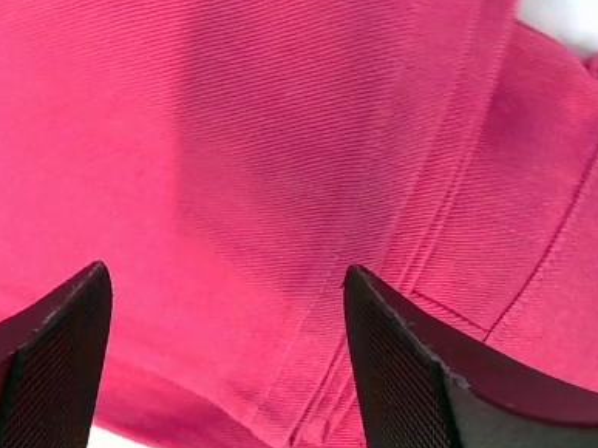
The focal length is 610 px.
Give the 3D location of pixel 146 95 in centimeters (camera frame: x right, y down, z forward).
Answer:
(-4.8, -4.1, 18.5)

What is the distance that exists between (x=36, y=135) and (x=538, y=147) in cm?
16.3

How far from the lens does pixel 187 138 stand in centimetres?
18.9

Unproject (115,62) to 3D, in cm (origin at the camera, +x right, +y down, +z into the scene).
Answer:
(-5.7, -5.1, 18.3)

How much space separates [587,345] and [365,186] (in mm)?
93

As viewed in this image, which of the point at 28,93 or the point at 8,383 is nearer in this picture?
the point at 8,383

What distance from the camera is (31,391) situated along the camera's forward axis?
8.9 centimetres

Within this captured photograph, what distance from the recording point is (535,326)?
20.6 cm

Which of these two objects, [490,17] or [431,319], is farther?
[490,17]

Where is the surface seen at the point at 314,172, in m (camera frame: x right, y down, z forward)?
(0.004, -0.016, 0.191)

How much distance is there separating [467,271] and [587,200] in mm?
42

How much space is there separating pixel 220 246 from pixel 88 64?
0.07m

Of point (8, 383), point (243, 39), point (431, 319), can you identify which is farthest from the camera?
point (243, 39)

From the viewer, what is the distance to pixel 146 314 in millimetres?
213

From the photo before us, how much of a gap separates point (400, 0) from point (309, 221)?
0.07 meters

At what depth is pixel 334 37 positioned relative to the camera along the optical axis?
0.18 metres

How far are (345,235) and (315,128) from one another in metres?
0.04

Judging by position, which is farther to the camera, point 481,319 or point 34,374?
point 481,319

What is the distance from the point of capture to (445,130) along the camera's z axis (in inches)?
7.34

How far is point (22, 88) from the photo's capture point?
0.629ft

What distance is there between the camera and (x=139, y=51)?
0.18m

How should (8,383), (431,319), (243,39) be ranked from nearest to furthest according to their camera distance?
1. (8,383)
2. (431,319)
3. (243,39)

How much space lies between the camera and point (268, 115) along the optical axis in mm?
186
